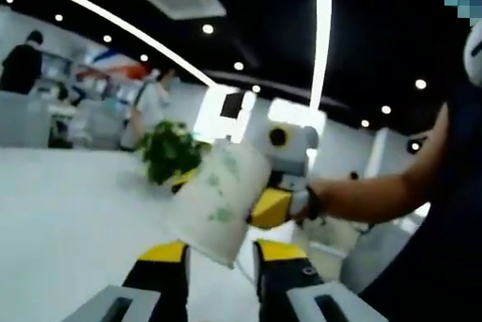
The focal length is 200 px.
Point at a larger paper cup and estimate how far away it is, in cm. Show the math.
Location: (208, 214)
Opposite edges: (195, 250), (239, 145)
Size in the image = √((239 - 195)² + (250 - 145)²) = 114 px
Real size ≈ 8.1 cm
Depth = focal length · real size / size in the image = 200 · 8.1 / 114 = 14.2 cm
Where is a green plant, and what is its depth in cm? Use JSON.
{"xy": [170, 150], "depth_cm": 75.1}
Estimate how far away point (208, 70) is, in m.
5.396
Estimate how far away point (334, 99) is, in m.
4.099
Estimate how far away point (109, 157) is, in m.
1.093
